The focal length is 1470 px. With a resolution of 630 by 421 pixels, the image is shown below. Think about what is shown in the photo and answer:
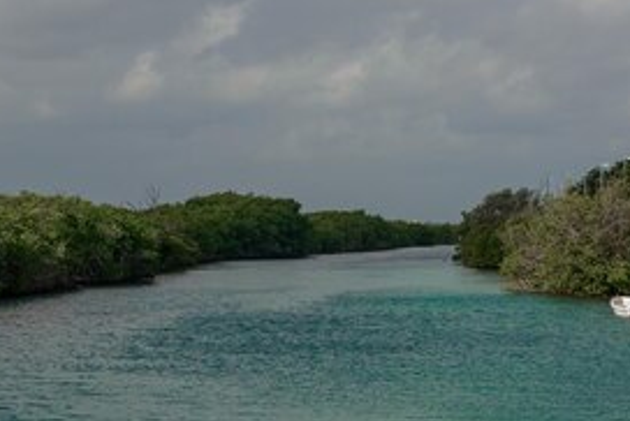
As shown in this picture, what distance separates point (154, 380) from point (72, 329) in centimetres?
2787

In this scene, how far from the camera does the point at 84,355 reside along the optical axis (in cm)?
6010

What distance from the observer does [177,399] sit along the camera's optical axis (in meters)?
44.3

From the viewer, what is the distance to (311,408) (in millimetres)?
42157

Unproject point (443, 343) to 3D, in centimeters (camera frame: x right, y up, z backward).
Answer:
(577, -601, -6676)

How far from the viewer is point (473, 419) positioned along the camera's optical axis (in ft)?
130

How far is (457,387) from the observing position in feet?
157

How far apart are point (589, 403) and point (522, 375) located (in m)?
8.01

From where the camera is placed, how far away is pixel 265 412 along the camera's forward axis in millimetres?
41011

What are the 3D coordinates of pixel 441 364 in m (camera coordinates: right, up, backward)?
(4.80, -5.88, -56.49)

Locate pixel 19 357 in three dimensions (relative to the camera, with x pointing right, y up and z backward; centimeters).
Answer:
(-1193, -594, -5882)

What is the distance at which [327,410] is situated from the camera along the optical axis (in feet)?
137

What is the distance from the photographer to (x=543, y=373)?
5260 cm

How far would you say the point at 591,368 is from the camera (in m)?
54.6
